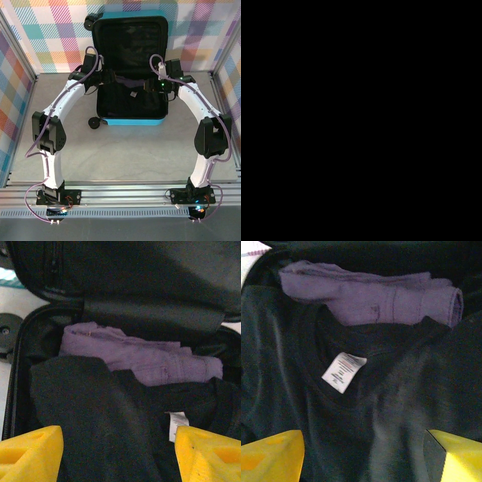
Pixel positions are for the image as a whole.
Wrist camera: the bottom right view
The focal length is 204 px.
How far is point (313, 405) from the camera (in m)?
0.226
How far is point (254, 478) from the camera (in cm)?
5.7
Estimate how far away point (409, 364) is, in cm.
18.7
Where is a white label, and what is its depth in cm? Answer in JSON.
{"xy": [343, 371], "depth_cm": 22.2}
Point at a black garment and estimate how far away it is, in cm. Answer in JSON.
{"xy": [290, 368], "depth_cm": 23.5}
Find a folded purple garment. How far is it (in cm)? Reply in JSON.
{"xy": [373, 296], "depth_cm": 25.0}
